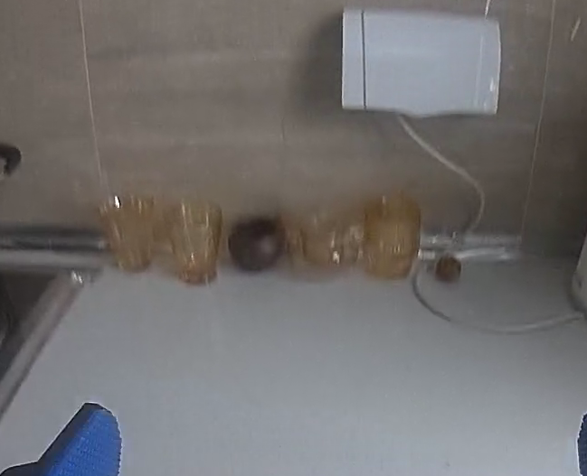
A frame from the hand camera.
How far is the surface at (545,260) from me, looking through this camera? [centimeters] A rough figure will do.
It's about 75 centimeters away.

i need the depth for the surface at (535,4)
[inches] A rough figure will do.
Close to 24 inches.

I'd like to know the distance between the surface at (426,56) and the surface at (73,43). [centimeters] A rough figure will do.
I get 45 centimeters.

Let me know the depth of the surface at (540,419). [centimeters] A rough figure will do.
Around 49 centimeters.

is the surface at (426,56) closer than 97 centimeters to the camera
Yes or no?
Yes.

